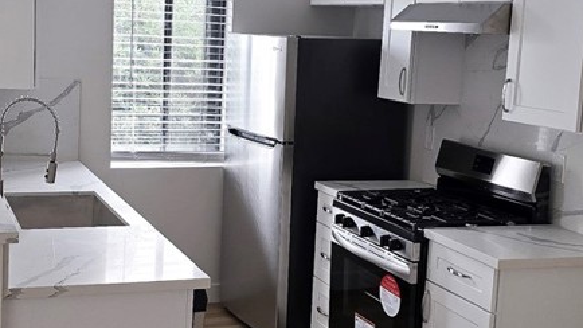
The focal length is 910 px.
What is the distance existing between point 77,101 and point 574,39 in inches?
105

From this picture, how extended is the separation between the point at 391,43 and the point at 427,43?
214 millimetres

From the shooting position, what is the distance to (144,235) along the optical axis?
3132 millimetres

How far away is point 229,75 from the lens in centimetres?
525

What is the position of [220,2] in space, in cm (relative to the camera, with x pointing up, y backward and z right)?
(93, -521, -41)

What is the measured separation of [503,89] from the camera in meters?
3.85

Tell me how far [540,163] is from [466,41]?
0.81 metres

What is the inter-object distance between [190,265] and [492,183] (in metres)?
1.74

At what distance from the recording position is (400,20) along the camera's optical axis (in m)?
4.18

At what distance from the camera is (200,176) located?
5.23 m

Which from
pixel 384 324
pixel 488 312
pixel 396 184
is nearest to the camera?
pixel 488 312

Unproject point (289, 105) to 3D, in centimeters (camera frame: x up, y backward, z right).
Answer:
(29, -451, -1)

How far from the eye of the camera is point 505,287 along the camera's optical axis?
3256 mm

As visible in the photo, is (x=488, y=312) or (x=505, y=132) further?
(x=505, y=132)

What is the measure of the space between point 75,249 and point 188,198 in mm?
2304

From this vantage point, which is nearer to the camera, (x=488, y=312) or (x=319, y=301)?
(x=488, y=312)

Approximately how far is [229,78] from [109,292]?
2780 mm

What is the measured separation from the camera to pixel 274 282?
4.70 metres

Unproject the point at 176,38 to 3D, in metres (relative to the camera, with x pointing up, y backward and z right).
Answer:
(0.72, -5.14, -0.66)

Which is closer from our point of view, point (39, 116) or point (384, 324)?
point (384, 324)

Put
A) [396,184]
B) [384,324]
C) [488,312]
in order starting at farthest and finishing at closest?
[396,184] → [384,324] → [488,312]

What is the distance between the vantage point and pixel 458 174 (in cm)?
428

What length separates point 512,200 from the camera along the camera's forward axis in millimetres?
3916
